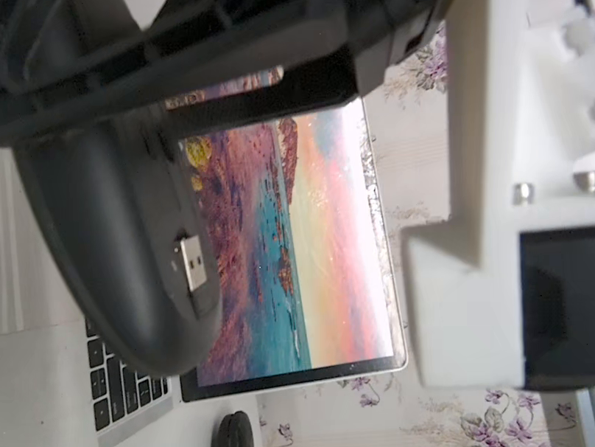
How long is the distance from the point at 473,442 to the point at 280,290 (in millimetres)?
356

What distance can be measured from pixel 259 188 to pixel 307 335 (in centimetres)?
13.0

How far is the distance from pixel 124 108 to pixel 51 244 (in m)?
0.035

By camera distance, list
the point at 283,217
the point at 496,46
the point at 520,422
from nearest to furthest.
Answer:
the point at 496,46 → the point at 283,217 → the point at 520,422

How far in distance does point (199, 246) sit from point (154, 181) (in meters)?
0.025

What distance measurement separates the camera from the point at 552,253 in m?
0.102

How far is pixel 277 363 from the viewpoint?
1.437 feet

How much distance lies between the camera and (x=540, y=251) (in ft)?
0.334

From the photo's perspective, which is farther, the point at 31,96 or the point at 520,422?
the point at 520,422

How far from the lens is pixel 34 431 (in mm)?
267

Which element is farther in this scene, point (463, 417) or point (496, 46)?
point (463, 417)

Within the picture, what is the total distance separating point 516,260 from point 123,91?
0.262 ft

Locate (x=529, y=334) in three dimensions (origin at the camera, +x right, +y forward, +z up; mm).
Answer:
(44, 104, -20)

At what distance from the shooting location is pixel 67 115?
3.65 inches

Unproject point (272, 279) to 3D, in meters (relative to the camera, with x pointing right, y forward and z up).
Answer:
(-0.024, 0.446, -0.047)

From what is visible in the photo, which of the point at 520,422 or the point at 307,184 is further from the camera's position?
the point at 520,422

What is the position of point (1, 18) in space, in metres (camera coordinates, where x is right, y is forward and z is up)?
(-0.059, 0.093, 0.038)

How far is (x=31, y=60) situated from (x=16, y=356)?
0.218 metres

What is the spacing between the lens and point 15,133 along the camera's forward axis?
9.6cm

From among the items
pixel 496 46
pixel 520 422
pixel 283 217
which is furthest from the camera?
pixel 520 422

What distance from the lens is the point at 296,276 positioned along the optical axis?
0.449 m

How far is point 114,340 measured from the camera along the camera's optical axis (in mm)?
107

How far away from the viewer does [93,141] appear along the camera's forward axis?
107 millimetres
